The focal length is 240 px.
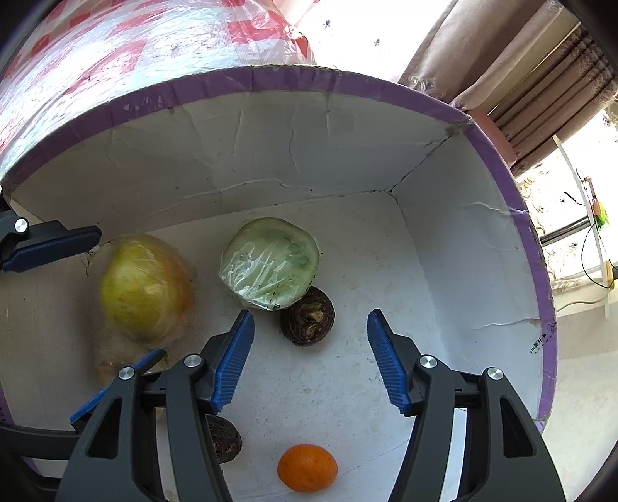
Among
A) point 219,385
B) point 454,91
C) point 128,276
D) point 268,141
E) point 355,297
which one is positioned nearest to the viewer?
point 219,385

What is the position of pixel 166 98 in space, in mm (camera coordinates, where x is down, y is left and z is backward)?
(-67, 61, -70)

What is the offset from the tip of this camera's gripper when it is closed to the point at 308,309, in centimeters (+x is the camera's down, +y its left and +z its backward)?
(-0.3, 0.3, -1.8)

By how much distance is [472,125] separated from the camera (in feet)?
0.377

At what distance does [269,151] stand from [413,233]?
148 millimetres

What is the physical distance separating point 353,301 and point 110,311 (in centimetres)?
16.7

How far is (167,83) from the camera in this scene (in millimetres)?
65

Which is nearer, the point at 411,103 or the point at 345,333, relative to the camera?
the point at 411,103

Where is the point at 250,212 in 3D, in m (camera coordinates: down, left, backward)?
(-0.034, 0.047, -0.178)

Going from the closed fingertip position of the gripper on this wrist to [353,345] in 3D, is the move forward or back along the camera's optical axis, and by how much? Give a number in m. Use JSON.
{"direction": "forward", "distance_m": 0.042}

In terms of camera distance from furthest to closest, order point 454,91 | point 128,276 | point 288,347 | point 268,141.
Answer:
point 454,91 → point 288,347 → point 268,141 → point 128,276

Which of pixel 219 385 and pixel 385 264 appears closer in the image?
pixel 219 385

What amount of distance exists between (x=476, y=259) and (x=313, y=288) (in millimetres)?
129

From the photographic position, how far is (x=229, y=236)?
0.553 ft

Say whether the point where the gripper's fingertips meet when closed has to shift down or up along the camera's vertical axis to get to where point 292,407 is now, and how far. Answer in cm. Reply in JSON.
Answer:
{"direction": "down", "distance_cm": 7.2}

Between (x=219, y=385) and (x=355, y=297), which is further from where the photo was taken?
(x=355, y=297)

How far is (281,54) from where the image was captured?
8.8cm

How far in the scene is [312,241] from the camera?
150 mm

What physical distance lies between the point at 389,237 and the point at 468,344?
12.4 cm

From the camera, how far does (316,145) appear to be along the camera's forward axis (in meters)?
0.137

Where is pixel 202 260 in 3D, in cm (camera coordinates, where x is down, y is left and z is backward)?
(0.3, 7.8, -15.9)

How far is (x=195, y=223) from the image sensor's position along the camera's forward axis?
0.538ft

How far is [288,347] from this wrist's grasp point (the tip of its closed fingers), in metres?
0.043

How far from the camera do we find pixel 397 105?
110 mm

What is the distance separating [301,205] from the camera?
0.627 feet

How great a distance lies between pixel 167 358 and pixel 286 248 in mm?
115

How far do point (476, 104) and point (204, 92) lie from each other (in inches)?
38.27
